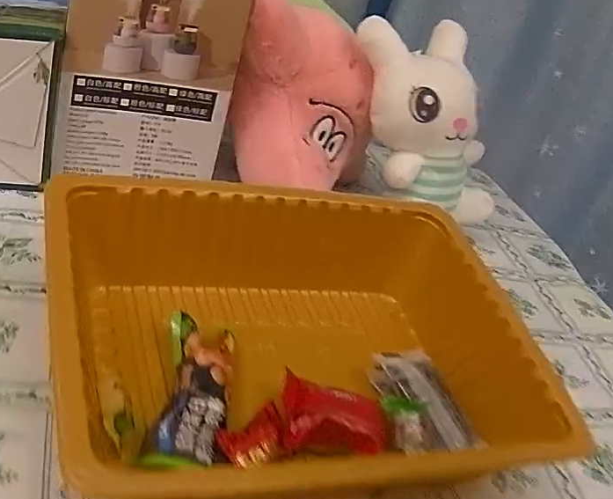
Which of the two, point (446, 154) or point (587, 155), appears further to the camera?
point (587, 155)

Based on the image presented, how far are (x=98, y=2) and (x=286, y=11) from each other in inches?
5.74

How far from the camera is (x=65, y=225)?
32.4cm

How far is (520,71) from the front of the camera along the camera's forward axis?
0.791 meters

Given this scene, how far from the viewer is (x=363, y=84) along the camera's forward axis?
0.549 m

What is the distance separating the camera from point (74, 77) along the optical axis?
0.458 m

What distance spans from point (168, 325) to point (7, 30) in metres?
0.240

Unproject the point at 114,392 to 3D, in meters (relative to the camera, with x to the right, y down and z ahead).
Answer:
(-0.090, 0.067, 0.296)

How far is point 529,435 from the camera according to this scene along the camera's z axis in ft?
1.143

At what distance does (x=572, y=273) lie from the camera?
635mm

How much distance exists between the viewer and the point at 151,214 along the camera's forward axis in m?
0.381

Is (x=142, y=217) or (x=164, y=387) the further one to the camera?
(x=142, y=217)

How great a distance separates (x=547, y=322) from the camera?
536 mm

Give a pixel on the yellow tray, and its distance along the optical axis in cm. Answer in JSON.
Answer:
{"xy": [310, 484], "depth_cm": 24.5}

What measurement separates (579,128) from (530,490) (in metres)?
0.616

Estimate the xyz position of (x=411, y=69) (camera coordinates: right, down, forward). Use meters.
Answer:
(0.089, -0.150, 0.527)

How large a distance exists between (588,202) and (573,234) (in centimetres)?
5.5

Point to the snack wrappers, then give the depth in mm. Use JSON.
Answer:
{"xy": [195, 409], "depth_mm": 307}

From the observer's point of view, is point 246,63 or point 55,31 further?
point 246,63

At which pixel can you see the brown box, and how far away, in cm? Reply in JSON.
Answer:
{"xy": [153, 66], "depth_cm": 47.1}
